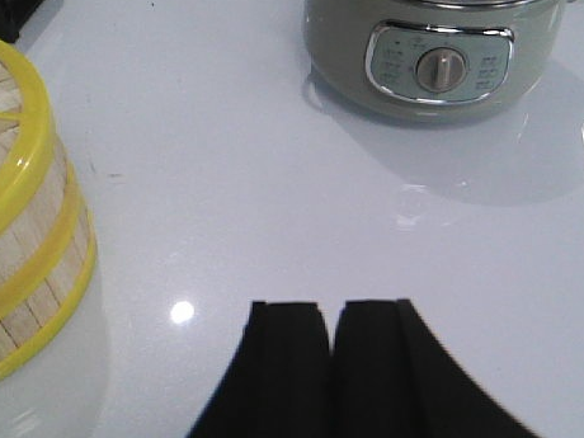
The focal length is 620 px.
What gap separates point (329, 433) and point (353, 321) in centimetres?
2.7

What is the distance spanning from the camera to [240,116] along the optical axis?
0.597 m

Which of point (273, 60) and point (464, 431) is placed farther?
point (273, 60)

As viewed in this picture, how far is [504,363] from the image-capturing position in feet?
1.437

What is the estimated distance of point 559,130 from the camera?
591mm

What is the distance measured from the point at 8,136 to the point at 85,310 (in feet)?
0.476

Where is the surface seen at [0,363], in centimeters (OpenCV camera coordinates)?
(-18.6, 9.2, 42.0)

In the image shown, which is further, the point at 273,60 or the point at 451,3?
the point at 273,60

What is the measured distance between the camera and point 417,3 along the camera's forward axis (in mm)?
477

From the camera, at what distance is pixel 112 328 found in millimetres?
454

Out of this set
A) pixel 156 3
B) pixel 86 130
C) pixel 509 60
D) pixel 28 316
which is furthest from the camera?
pixel 156 3

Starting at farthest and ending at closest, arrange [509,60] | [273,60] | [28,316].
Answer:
[273,60], [509,60], [28,316]

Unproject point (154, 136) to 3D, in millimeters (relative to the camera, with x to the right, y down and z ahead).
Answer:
(-126, -76, 577)

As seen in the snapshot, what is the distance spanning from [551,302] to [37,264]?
0.362 metres

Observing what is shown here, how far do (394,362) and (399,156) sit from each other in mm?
483

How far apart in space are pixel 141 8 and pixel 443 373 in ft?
2.287

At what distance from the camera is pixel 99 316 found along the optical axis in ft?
1.506

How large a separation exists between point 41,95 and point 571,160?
448 mm

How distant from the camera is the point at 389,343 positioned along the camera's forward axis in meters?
0.101

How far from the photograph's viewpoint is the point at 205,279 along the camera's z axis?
480 millimetres

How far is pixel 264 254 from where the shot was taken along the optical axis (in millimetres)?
495

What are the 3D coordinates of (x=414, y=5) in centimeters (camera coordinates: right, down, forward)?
(9.6, -16.7, 47.8)

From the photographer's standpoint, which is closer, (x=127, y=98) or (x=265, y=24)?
(x=127, y=98)
